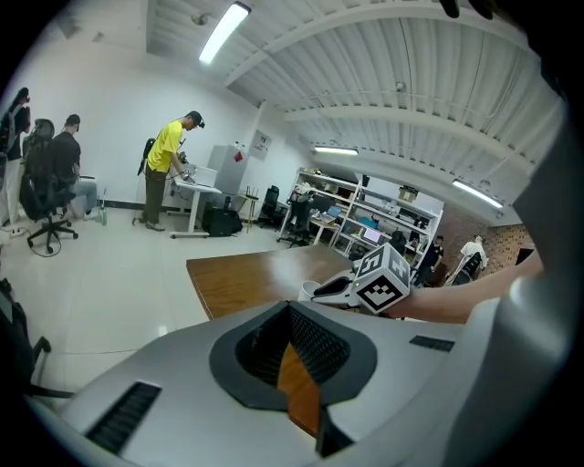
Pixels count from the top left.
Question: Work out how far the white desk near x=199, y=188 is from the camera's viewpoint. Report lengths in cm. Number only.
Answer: 152.9

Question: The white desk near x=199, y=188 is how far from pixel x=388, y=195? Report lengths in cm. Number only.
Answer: 353.5

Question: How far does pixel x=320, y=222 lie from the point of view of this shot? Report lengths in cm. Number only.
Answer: 276.1

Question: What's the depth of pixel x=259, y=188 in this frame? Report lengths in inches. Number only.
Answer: 130.1

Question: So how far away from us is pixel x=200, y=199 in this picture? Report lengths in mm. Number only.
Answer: 2343

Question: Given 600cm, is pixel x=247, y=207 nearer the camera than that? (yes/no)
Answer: yes

